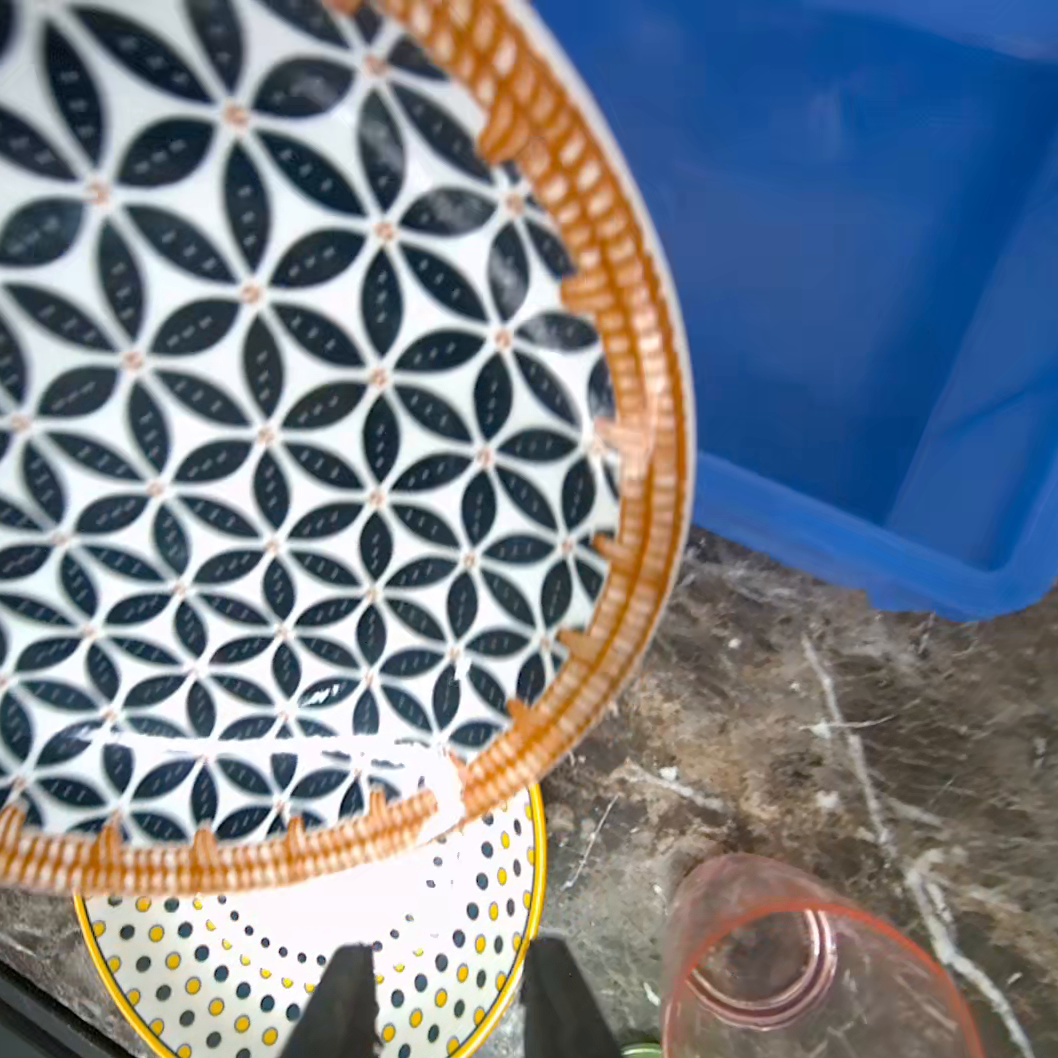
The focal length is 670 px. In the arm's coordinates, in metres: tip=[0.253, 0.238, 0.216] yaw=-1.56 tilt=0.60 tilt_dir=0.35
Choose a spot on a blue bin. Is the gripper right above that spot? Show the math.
Blue bin: at (953, 193)
Spot straight below the gripper: (539, 782)
Gap right in the picture ~ 0.167 m
Gap up in the picture ~ 0.220 m
Picture right, in the arm's axes = (cos(yaw), sin(yaw)) = (cos(-1.56), sin(-1.56)) = (0.011, -1.000)
Picture up, in the arm's axes = (-sin(yaw), cos(yaw)) = (1.000, 0.011)
Move = gap right * picture right + gap up * picture up = 0.167 * (0.011, -1.000) + 0.220 * (1.000, 0.011) = (0.222, -0.165) m
Goal = tip + move = (0.253, 0.238) + (0.222, -0.165) = (0.475, 0.073) m
Length of the move = sqrt(0.222**2 + (-0.165)**2) = 0.277 m
Lined up (within 0.02 m)? 0.277 >= 0.02, so no
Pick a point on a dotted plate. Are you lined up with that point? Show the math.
Dotted plate: at (206, 964)
Spot straight below the gripper: (539, 782)
Gap right in the picture ~ -0.149 m
Gap up in the picture ~ -0.082 m
Picture right, in the arm's axes = (cos(yaw), sin(yaw)) = (cos(-1.56), sin(-1.56)) = (0.011, -1.000)
Picture up, in the arm's axes = (-sin(yaw), cos(yaw)) = (1.000, 0.011)
Move = gap right * picture right + gap up * picture up = -0.149 * (0.011, -1.000) + (-0.082) * (1.000, 0.011) = (-0.084, 0.148) m
Goal = tip + move = (0.253, 0.238) + (-0.084, 0.148) = (0.169, 0.386) m
Length of the move = sqrt((-0.084)**2 + 0.148**2) = 0.170 m
Lined up (within 0.02 m)? 0.170 >= 0.02, so no
